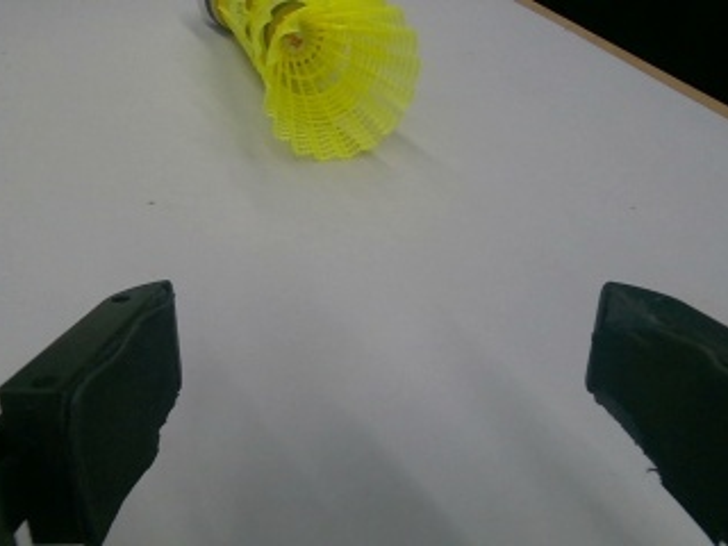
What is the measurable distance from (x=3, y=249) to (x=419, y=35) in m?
0.270

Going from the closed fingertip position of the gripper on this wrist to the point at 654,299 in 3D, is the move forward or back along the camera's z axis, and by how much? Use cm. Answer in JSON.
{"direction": "back", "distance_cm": 2.5}

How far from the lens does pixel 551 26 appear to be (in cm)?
39.1

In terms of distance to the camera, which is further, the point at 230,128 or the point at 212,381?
the point at 230,128

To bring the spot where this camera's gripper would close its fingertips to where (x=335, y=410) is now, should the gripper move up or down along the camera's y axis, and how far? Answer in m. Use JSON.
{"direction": "down", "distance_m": 0.028}

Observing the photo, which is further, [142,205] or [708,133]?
[708,133]

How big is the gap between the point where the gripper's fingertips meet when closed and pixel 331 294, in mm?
48

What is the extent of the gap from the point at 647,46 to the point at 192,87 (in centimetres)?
157.8

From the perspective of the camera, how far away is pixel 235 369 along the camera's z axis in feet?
0.436

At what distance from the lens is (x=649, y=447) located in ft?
0.270

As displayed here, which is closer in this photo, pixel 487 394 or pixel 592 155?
pixel 487 394

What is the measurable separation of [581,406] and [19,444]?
0.146 metres

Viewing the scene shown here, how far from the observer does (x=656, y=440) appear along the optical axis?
0.265 ft

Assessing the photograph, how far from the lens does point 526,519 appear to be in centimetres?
12.5

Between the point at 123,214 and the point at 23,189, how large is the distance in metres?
0.033

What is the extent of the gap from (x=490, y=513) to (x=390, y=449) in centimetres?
2.9

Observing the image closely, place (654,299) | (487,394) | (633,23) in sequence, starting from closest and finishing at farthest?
(654,299) → (487,394) → (633,23)

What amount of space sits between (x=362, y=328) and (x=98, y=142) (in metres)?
0.121

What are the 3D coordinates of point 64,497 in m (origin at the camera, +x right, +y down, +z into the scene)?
(-0.037, 0.028, 0.059)

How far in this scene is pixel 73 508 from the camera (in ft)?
0.195

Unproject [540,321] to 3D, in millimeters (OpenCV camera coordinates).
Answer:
(60, 17, 173)

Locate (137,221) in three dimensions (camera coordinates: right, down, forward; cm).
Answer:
(-7.4, -1.7, 15.8)

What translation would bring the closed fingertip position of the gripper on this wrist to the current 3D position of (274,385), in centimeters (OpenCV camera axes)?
(-2.8, 2.2, 2.0)

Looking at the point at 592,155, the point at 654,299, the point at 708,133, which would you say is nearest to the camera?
the point at 654,299

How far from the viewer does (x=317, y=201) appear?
187mm

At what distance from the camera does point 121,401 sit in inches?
2.76

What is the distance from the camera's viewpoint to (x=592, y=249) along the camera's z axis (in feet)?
0.682
